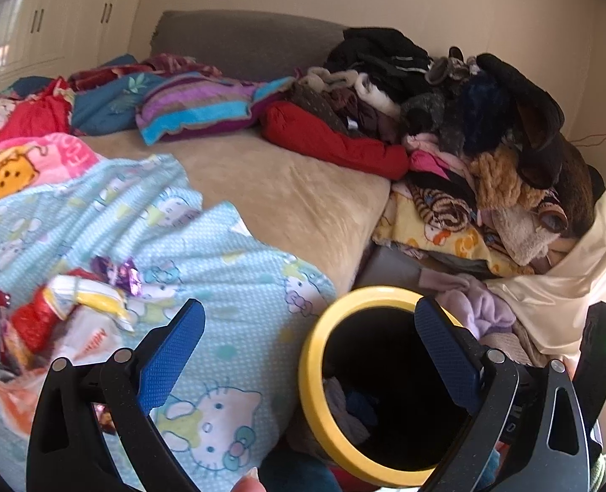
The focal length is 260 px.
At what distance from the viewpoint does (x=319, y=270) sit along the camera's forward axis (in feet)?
1.343

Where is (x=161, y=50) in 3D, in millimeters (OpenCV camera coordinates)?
(-1131, -1517, 1368)

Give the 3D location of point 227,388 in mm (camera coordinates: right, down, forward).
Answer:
(-73, 139, 217)

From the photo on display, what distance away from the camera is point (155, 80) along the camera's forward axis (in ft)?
2.221

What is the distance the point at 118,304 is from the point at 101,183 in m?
0.289

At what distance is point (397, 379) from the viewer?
39.1 cm

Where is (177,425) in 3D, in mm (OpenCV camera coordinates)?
(-111, 161, 169)

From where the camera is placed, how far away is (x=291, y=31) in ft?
3.683

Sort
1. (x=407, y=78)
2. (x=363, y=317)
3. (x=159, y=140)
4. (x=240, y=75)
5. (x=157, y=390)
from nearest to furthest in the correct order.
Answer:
(x=157, y=390)
(x=363, y=317)
(x=159, y=140)
(x=407, y=78)
(x=240, y=75)

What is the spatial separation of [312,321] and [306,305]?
0.023 metres

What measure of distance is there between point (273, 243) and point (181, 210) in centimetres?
16.3

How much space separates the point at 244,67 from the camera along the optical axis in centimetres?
126.9

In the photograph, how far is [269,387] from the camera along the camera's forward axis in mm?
239

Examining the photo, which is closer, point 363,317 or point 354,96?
point 363,317

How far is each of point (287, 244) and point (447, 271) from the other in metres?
0.667

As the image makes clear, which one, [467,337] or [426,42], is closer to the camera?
[467,337]

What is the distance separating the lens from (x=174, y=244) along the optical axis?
0.321 metres

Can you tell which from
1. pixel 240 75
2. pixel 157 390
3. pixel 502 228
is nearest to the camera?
pixel 157 390

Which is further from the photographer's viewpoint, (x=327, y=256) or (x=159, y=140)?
(x=159, y=140)

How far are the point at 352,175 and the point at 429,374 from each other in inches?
23.23

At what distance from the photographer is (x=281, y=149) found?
77.5cm

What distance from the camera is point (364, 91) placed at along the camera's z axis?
77.7 cm

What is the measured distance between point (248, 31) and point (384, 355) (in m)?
1.774
